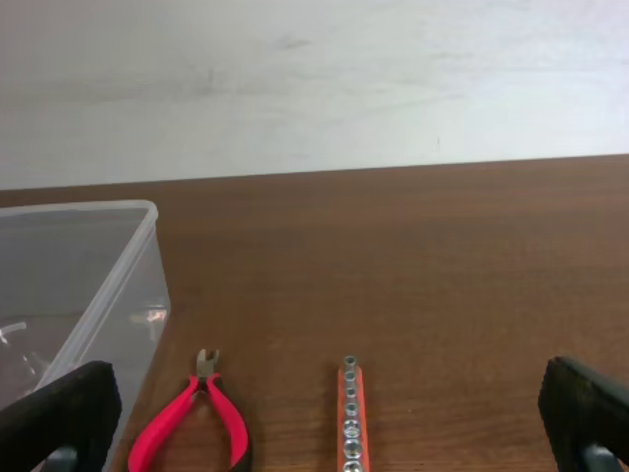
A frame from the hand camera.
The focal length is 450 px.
Determine whether a 0.4m forward translation of the gripper moves the fingertips beyond the point level with the pliers @ <204, 383>. (Y/N) Y
Which way along the image's horizontal axis does the pliers @ <204, 383> need to go to meet the container @ <30, 297>? Reply with left or right. left
Tell me whether the pliers @ <204, 383> needs to go down or up in the image to reach the container @ <30, 297>. up
